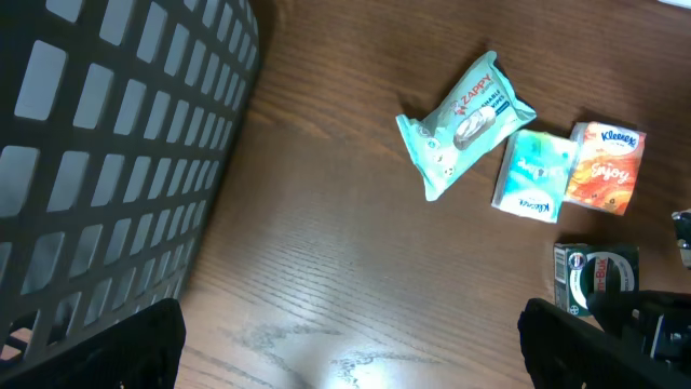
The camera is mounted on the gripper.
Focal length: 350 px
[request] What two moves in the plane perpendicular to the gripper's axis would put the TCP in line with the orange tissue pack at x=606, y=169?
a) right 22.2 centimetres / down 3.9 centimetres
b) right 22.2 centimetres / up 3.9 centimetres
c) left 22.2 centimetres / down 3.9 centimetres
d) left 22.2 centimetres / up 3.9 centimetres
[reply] a
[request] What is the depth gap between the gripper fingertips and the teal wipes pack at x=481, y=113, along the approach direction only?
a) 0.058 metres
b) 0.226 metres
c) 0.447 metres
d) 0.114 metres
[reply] b
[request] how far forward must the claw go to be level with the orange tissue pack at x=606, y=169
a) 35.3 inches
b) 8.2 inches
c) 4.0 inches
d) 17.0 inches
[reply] b
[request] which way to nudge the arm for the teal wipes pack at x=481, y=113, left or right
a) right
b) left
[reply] a
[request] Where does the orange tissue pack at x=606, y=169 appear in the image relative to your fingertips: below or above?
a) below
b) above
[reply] b
